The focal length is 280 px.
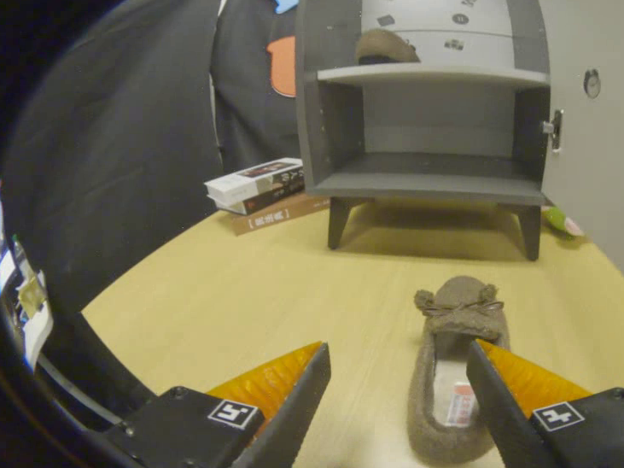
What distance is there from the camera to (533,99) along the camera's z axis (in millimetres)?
308

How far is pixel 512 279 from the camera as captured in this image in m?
0.31

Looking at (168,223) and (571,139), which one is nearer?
(571,139)

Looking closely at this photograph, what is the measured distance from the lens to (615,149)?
0.368 ft

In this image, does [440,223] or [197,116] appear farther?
[197,116]

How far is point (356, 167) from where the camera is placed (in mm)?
502

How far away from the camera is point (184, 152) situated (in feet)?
3.07

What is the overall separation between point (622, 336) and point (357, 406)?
0.32m

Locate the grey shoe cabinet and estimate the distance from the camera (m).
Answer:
[431, 178], 0.394 m

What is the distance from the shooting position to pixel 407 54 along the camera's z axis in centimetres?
34.8

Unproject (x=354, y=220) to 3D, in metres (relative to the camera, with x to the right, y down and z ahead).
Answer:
(0.089, -0.032, 0.584)

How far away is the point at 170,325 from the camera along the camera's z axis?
0.35 metres

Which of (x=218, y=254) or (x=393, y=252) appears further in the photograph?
(x=218, y=254)

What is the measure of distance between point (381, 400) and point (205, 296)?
0.31 metres

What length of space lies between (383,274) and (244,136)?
819 mm

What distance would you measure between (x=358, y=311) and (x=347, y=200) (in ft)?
0.70

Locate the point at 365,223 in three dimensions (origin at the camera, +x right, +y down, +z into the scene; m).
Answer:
(0.109, -0.025, 0.563)

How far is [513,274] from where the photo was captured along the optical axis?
323 millimetres
